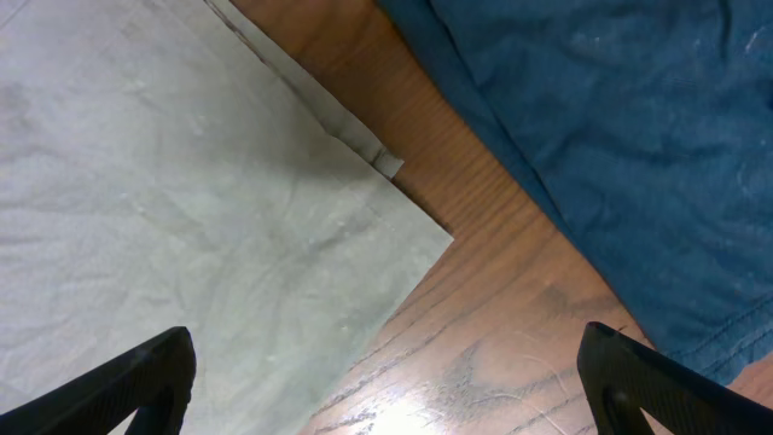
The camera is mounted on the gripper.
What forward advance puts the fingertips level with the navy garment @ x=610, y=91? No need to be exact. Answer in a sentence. In the pointing direction, the distance still to close between the jaws and the navy garment is 7 inches.
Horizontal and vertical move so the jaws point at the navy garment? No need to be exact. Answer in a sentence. Aiming the tool tip at the navy garment without moving forward requires 5 inches right and 2 inches up.
